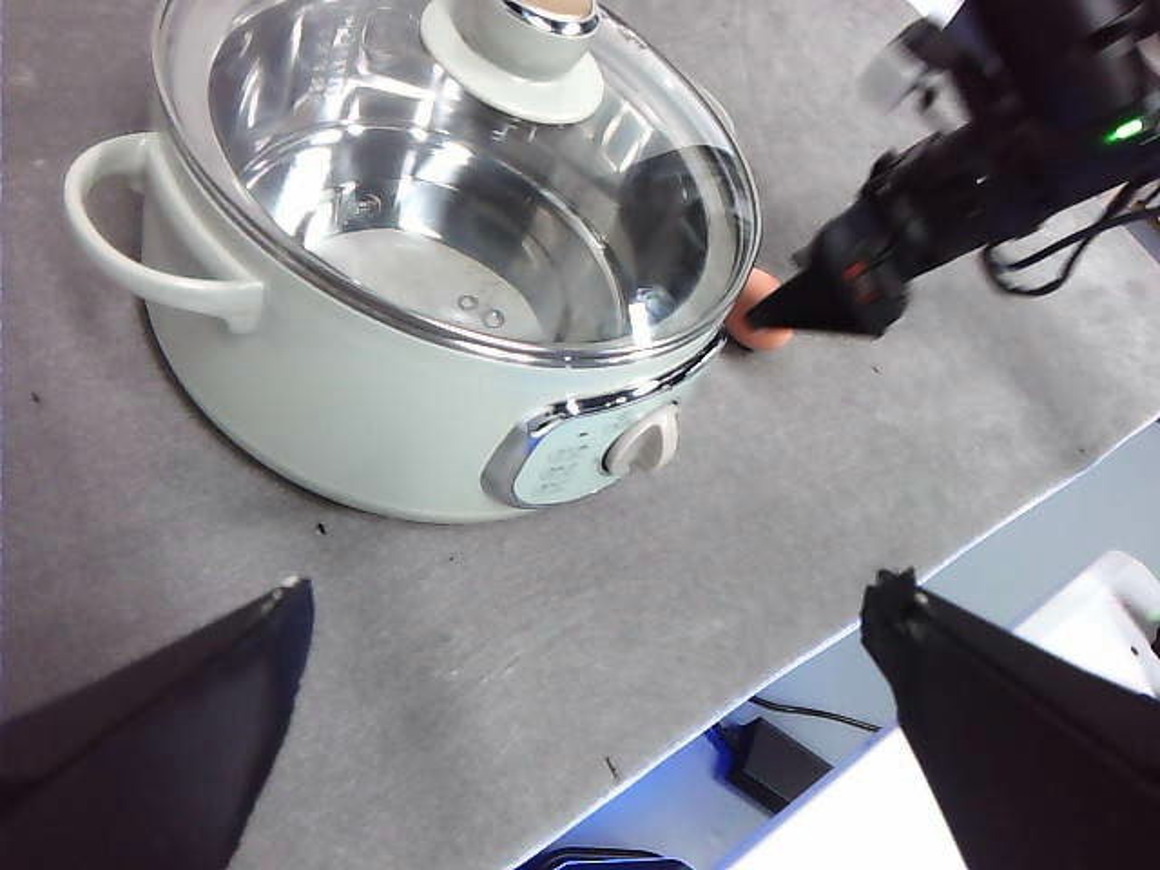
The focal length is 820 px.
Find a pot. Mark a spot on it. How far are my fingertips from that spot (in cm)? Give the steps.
Where the fingertips would meet: at (593, 602), depth ≈ 13.3 cm
Pot: at (365, 381), depth ≈ 27.5 cm
Ahead = object depth − fingertip depth = 27.5 − 13.3 = 14.2 cm
Right of the fingertips ≈ -7.6 cm
Down from the fingertips ≈ -4.5 cm
Straight-line distance = √(ahead² + right² + down²) = √(14.2² + (-7.6)² + (-4.5)²) = 16.7 cm
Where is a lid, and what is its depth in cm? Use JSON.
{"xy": [455, 173], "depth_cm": 43.0}
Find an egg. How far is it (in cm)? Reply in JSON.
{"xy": [763, 338], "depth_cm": 51.5}
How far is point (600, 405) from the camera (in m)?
0.304
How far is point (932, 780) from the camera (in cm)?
11.5
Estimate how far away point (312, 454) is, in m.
0.311
